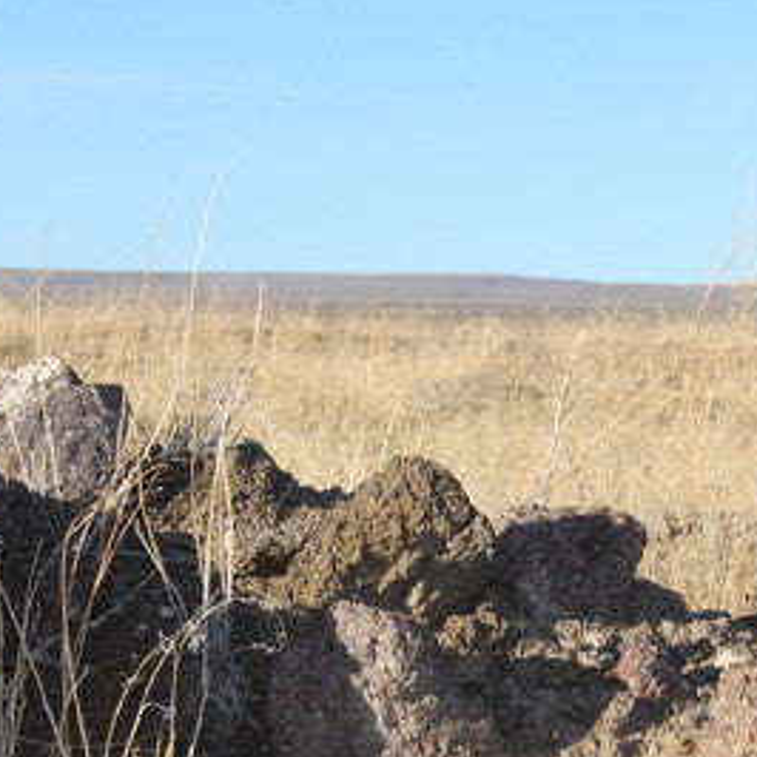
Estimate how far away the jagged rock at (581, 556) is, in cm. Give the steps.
Opposite edges: (494, 544), (647, 544)
Real span ≈ 33.8 cm
Span in the image = 647 − 494 = 153 px
Focal length ≈ 1600 px
Depth = focal length × real span ÷ span in the image = 1600 × 33.8 ÷ 153 = 353.5 cm
